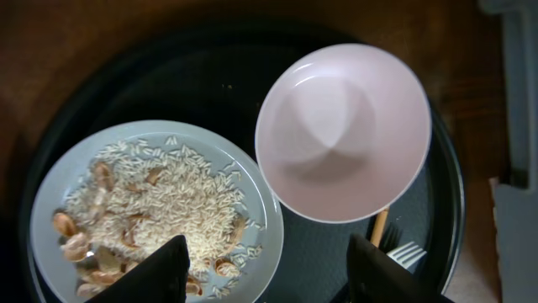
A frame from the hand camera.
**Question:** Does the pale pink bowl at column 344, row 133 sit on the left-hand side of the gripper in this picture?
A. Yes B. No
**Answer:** B

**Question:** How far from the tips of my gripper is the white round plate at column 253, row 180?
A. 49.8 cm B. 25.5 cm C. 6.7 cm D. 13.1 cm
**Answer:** D

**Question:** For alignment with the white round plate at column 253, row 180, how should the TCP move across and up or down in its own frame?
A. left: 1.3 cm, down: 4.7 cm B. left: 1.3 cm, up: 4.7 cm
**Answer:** A

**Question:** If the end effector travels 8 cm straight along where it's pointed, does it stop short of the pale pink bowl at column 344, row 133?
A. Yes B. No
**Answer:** A

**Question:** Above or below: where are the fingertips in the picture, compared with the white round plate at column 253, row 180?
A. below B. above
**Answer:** A

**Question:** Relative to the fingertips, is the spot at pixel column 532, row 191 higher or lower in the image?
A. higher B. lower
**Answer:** A

